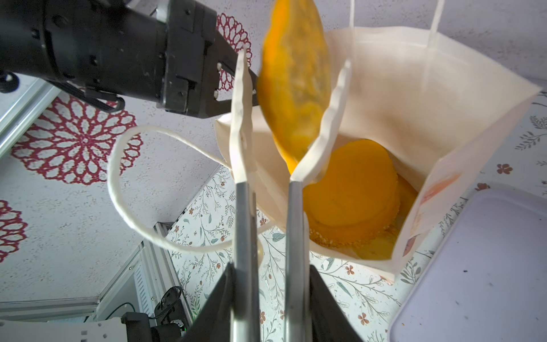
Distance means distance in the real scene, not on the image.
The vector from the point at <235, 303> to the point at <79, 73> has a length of one hundred fifty-four millimetres.
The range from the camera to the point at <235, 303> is seventy-seven millimetres.
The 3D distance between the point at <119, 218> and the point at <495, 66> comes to seven hundred twenty-four millimetres.
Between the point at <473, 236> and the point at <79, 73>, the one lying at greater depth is the point at <473, 236>.
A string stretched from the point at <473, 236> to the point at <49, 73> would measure four hundred sixty-eight millimetres.
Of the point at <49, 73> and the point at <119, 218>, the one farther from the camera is the point at <119, 218>.
